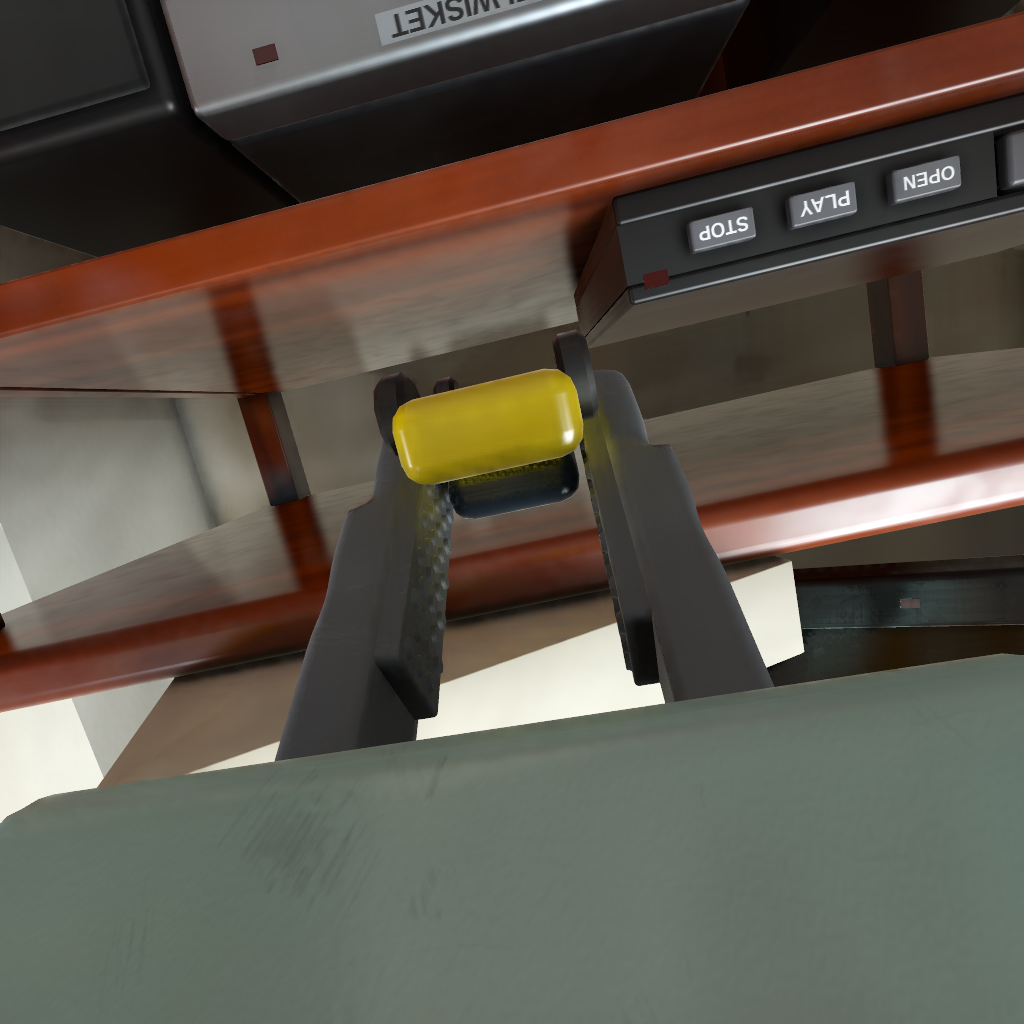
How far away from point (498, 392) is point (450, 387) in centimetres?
5.4

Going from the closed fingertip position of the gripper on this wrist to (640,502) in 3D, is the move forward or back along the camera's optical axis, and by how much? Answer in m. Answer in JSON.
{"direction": "back", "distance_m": 0.052}

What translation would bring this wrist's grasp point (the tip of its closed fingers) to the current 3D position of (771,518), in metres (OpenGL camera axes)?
(0.095, -0.032, -0.075)

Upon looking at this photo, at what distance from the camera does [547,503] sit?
3.99 inches

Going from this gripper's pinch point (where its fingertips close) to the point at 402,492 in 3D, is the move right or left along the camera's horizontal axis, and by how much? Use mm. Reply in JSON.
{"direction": "left", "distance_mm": 18}

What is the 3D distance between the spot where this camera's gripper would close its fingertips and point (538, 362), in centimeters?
68.2

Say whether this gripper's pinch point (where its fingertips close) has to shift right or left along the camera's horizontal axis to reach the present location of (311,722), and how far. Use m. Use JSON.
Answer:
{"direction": "left", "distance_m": 0.022}

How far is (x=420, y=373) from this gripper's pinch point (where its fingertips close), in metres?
0.70

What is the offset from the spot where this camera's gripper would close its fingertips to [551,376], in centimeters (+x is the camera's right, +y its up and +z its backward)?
(0.6, -1.0, 5.2)

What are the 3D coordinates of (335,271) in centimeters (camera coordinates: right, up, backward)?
(-7.7, 10.5, -24.9)

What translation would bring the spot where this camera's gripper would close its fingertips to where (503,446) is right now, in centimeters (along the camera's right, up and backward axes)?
(0.0, -2.0, 5.1)

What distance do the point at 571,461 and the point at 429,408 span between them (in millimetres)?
29

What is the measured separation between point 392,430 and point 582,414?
0.097ft

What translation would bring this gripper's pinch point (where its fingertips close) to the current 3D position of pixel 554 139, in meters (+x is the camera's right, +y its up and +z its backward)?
(0.017, 0.110, -0.080)

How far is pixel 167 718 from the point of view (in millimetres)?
195

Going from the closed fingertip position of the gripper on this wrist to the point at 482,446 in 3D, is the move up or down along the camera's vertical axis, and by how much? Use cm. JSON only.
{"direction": "down", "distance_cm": 2.0}

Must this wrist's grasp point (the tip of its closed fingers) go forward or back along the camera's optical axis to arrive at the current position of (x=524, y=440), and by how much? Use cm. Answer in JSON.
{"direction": "back", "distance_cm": 5.1}

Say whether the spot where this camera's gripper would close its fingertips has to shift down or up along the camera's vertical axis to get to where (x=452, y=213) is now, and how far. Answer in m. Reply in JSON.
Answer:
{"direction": "up", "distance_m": 0.085}

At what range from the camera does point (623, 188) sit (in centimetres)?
22.7

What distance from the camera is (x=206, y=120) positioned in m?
0.26
